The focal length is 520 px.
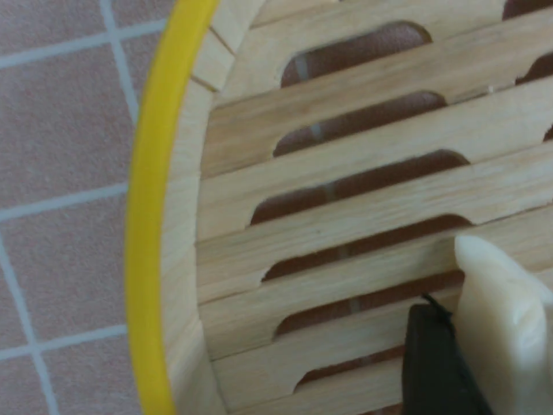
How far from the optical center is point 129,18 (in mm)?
136

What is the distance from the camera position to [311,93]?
0.415ft

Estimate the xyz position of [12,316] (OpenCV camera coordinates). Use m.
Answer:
(-0.074, 0.031, 0.152)

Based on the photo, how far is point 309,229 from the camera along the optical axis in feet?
0.424

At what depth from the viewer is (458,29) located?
0.123 metres

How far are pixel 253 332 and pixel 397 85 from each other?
7.2 centimetres

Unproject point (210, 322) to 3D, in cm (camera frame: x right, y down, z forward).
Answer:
(-1.7, 2.9, 13.4)

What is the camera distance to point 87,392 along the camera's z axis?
0.154 meters

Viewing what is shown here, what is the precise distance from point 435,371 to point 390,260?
4.5 cm

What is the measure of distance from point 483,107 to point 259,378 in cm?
8.9

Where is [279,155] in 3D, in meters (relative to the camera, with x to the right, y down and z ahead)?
(0.001, -0.013, 0.130)

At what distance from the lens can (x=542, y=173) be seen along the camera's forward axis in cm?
12.4

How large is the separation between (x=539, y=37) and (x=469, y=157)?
0.033m

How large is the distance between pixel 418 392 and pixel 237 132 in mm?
74

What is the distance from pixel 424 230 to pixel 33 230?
105 mm

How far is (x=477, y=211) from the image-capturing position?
126 mm

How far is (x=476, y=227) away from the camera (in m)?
0.126

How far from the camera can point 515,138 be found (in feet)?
0.407
